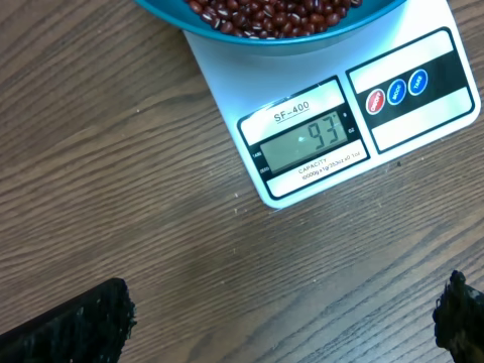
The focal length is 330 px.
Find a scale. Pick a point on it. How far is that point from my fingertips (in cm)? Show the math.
Where the fingertips would meet: pixel (288, 298), depth ≈ 9.5 cm
Scale: pixel (329, 110), depth ≈ 20.2 cm
Forward = object depth - fingertip depth = 20.2 - 9.5 = 10.7 cm
Right of the fingertips ≈ 2.4 cm
Down from the fingertips ≈ -7.8 cm
Distance = √(forward² + right² + down²) = √(10.7² + 2.4² + (-7.8)²) = 13.5 cm
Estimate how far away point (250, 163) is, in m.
0.205
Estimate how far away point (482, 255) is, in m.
0.227
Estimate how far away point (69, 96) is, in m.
0.221
